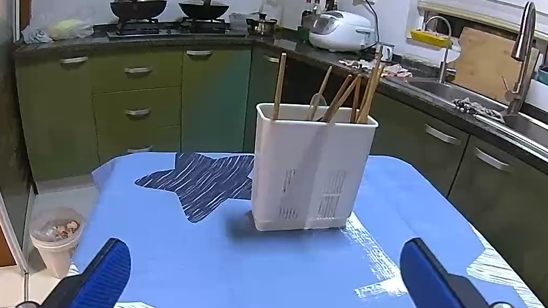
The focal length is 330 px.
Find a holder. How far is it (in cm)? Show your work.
Location: (314, 170)
Opposite edges: (254, 166), (363, 172)
Size in pixels = √((363 - 254)² + (172 - 166)²) = 109 px
True size ≈ 14.0 cm
Depth = focal length · true size / size in pixels = 330 · 14.0 / 109 = 42.4 cm
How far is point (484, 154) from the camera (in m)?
0.75
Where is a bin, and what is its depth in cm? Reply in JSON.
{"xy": [57, 239], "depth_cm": 104.8}
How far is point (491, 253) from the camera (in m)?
0.40
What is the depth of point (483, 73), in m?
1.16
